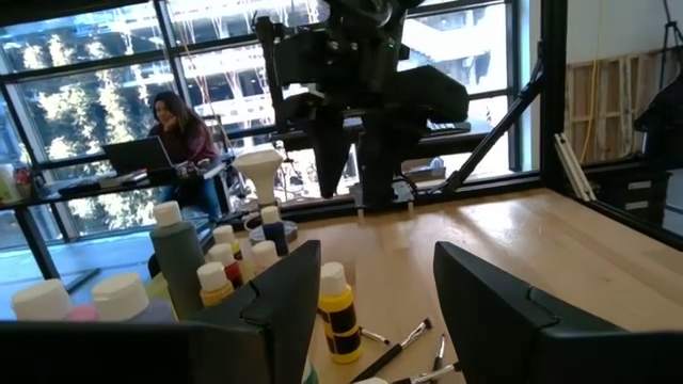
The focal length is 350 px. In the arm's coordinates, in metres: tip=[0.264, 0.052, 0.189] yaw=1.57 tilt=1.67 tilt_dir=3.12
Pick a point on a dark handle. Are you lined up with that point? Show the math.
Dark handle: pixel (380, 363)
Where the gripper would land if lowered vertically: below the image
Gap right in the image ≈ -0.004 m
Gap up in the image ≈ 0.182 m
Image right, in the arm's axes = (cos(yaw), sin(yaw)) = (cos(1.57), sin(1.57)) = (0.001, 1.000)
Image up, in the arm's axes = (-sin(yaw), cos(yaw)) = (-1.000, 0.001)
Move = gap right × image right + gap up × image up = -0.004 × (0.001, 1.000) + 0.182 × (-1.000, 0.001) = (-0.182, -0.004) m
Goal = tip + move = (0.264, 0.052) + (-0.182, -0.004) = (0.082, 0.048) m
Distance to move = √((-0.182)² + (-0.004)²) = 0.182 m
Lined up (within 0.02 m)? 0.182 ≥ 0.02, so no
